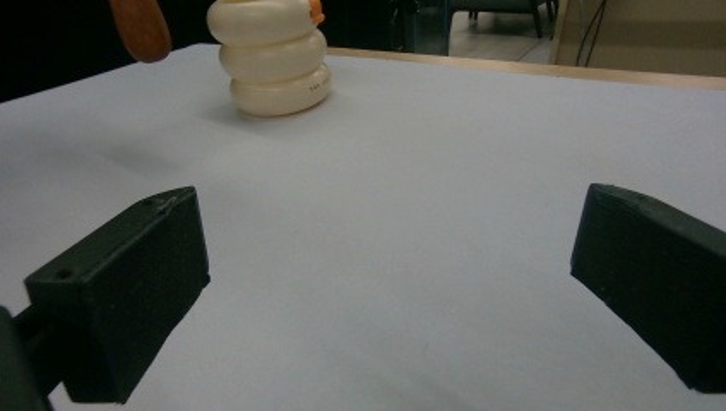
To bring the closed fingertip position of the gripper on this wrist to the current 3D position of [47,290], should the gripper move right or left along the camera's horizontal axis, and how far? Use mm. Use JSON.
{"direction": "left", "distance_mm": 55}

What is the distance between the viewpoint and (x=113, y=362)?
2.36 inches

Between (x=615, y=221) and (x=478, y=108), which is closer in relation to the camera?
(x=615, y=221)

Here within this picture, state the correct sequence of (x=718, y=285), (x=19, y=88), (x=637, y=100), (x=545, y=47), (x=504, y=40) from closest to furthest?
(x=718, y=285), (x=637, y=100), (x=19, y=88), (x=545, y=47), (x=504, y=40)

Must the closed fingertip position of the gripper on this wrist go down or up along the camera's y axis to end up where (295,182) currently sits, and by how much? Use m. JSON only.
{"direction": "up", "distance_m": 0.023}

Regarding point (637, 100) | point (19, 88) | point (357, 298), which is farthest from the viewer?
point (19, 88)

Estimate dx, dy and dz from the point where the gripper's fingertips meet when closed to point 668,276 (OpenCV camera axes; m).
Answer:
(0.049, 0.007, -0.043)

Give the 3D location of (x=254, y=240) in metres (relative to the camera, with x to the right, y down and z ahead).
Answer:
(-0.063, 0.021, 0.217)

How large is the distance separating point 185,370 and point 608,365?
0.166 metres

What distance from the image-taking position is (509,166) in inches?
9.86

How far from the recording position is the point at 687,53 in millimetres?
1152

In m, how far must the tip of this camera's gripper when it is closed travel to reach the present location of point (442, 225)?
0.105

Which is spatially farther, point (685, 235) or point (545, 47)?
point (545, 47)

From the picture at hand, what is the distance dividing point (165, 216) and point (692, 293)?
3.88 inches

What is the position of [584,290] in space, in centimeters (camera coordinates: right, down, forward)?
(9.9, 3.8, 16.4)

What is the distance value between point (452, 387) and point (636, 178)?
0.179 m

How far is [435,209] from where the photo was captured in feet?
0.729

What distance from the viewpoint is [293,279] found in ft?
0.620

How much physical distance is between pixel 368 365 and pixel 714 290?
114 millimetres

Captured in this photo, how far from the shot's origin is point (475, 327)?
15.6 centimetres

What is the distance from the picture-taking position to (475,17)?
3.784 metres

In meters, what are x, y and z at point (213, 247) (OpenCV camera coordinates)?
(-0.087, 0.025, 0.216)

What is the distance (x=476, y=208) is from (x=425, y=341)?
0.311 feet

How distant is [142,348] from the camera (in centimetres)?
6.7

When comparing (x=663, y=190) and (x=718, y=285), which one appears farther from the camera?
(x=663, y=190)

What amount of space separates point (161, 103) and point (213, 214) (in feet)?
0.857

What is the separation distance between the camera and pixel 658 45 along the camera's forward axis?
118.6 cm
